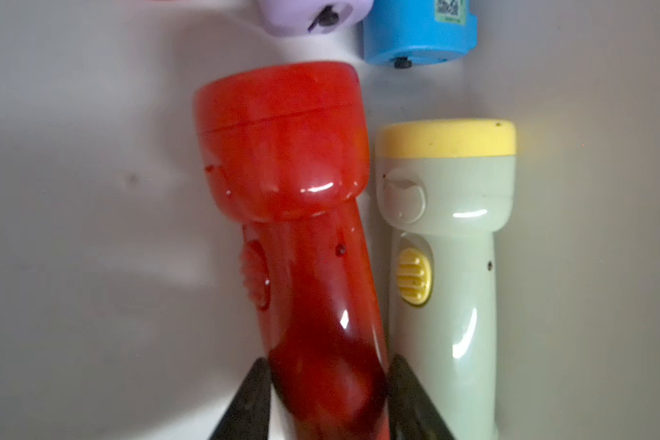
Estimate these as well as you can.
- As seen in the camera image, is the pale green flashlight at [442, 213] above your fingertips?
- Yes.
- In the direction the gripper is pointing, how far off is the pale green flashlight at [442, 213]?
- Approx. 2.0 cm.
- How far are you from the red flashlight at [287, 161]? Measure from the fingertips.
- Around 6.0 cm to the red flashlight at [287, 161].
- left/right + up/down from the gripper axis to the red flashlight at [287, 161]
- Aligning the claw with the red flashlight at [287, 161] in the tool frame takes 0.9 cm left and 5.9 cm up.
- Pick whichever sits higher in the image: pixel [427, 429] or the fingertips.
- In the image, the fingertips appear higher than pixel [427, 429].
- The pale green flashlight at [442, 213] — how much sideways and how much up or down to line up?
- Needs 3.4 cm right and 3.8 cm up to point at the pale green flashlight at [442, 213].
